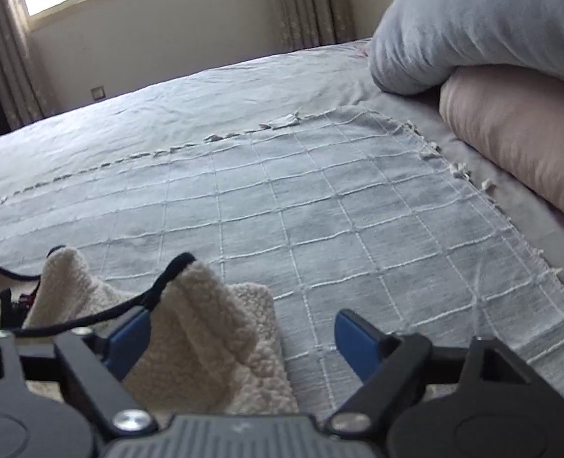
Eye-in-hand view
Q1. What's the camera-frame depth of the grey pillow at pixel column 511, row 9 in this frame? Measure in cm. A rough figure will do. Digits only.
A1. 28

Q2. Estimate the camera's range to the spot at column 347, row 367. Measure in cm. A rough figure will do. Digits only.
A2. 26

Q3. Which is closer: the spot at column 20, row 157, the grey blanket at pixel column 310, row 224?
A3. grey blanket at pixel column 310, row 224

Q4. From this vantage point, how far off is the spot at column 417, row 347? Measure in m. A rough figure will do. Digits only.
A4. 0.09

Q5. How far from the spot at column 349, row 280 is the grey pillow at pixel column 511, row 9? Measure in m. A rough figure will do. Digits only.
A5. 0.33

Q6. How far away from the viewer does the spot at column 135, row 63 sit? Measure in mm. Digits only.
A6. 1952

